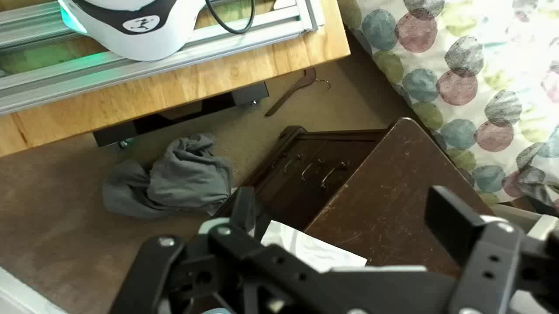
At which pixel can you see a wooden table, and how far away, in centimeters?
(196, 85), 51.8 centimeters

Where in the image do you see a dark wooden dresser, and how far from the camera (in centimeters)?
(393, 196), 60.7 centimeters

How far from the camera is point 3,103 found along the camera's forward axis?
0.437m

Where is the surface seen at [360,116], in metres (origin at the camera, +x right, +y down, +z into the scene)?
(0.350, -0.189, 1.415)

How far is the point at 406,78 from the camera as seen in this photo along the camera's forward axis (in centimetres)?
108.1

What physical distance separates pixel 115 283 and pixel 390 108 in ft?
4.441

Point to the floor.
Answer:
(332, 107)

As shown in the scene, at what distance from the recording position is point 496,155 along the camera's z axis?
1068 mm

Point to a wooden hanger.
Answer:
(286, 96)

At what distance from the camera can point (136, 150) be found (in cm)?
121.1

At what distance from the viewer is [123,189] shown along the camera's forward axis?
3.823ft

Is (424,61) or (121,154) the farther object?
(121,154)

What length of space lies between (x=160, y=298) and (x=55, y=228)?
1.369 meters

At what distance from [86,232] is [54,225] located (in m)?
0.107

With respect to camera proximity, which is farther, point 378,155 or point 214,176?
point 214,176

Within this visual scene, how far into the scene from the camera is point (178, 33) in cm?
43.8

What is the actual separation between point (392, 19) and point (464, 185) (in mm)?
589

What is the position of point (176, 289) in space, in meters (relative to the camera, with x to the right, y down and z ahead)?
(-0.035, 0.044, 0.108)

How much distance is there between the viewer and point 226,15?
1.672 ft

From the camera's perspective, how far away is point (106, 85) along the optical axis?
1.541 ft

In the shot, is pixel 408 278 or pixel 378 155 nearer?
pixel 408 278
